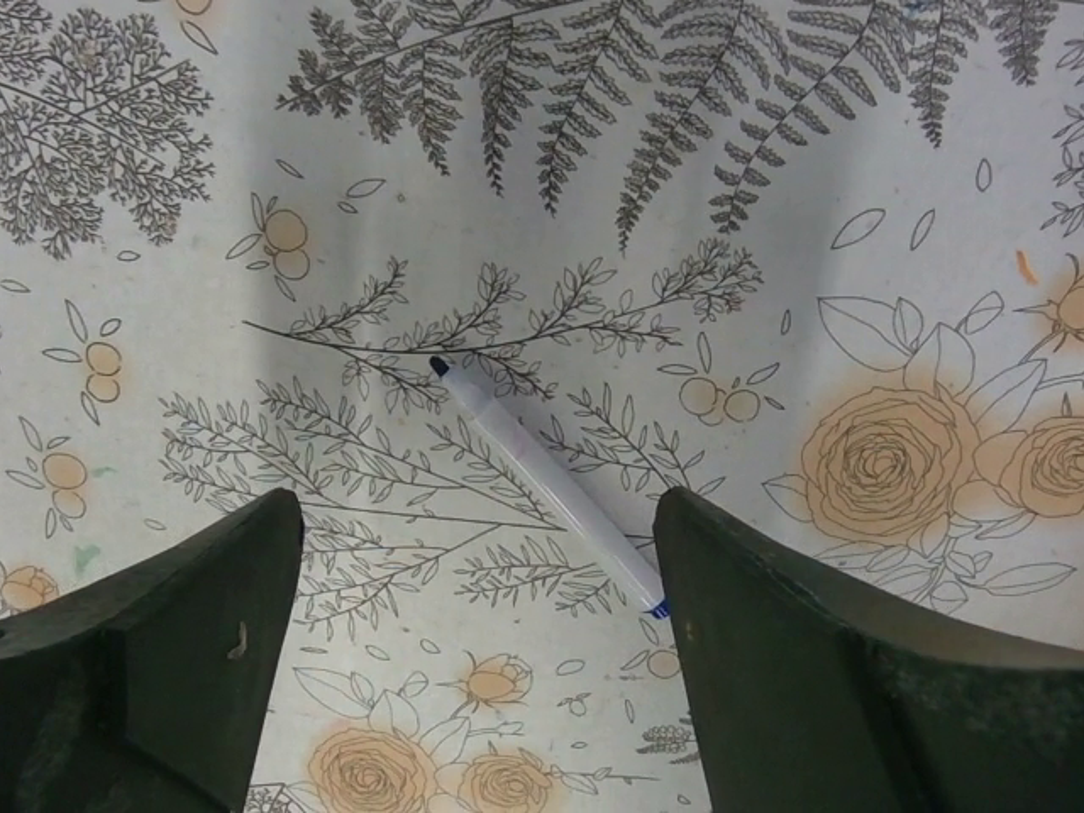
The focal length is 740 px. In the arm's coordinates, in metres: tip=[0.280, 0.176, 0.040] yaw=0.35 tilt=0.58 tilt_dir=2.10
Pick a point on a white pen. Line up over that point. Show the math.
White pen: pixel (546, 483)
Where the gripper would land: (492, 452)
Offset right in the picture ≈ 0.012 m
Offset up in the picture ≈ -0.008 m
Picture right, in the arm's axes = (cos(yaw), sin(yaw)) = (cos(0.35), sin(0.35)) = (0.939, 0.343)
Picture up, in the arm's axes = (-sin(yaw), cos(yaw)) = (-0.343, 0.939)
Move = offset right · picture right + offset up · picture up = 0.012 · (0.939, 0.343) + (-0.008) · (-0.343, 0.939) = (0.014, -0.003) m
Target = tip + move = (0.280, 0.176) + (0.014, -0.003) = (0.294, 0.173) m
Distance to move = √(0.014² + (-0.003)²) = 0.014 m
Already lined up (within 0.02 m)? 0.014 < 0.02, so yes
